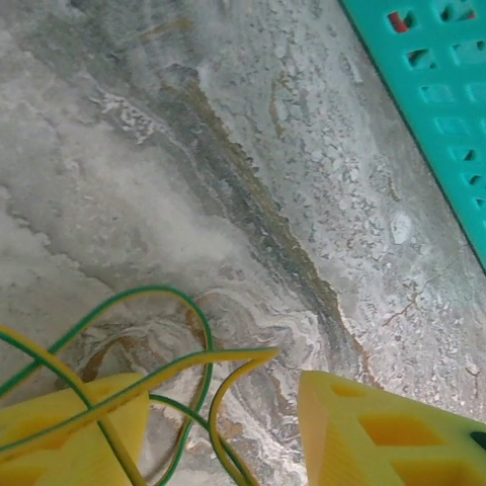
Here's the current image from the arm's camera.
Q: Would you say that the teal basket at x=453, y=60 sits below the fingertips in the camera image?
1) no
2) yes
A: 1
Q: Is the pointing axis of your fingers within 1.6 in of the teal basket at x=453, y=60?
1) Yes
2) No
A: 2
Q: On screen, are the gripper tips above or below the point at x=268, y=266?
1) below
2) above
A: 1
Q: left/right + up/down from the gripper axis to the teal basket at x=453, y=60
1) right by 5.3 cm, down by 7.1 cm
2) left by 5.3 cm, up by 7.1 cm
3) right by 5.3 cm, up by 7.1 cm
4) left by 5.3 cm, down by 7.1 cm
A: 3
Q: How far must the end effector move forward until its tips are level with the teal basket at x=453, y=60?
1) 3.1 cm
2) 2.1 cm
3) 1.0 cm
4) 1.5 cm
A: 1
